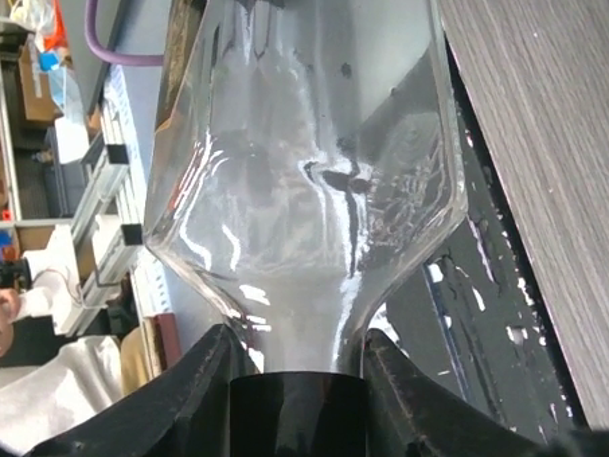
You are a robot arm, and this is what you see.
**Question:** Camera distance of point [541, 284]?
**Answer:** 0.290 m

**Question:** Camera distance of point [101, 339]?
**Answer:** 1.035 m

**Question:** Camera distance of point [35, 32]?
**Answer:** 3.449 m

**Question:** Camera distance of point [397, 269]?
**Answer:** 0.133 m

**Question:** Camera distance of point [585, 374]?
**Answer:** 0.271 m

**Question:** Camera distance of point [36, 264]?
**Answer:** 0.969 m

